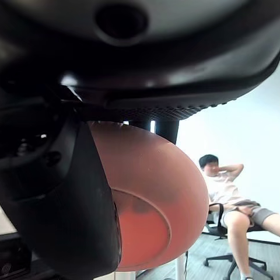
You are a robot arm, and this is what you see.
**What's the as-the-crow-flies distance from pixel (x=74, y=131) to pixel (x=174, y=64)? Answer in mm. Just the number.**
40

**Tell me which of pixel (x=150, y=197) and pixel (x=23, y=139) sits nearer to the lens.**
pixel (x=23, y=139)

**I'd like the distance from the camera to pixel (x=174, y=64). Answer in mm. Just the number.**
48

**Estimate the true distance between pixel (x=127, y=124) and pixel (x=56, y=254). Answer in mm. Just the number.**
76

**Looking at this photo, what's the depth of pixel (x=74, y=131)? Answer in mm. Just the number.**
63

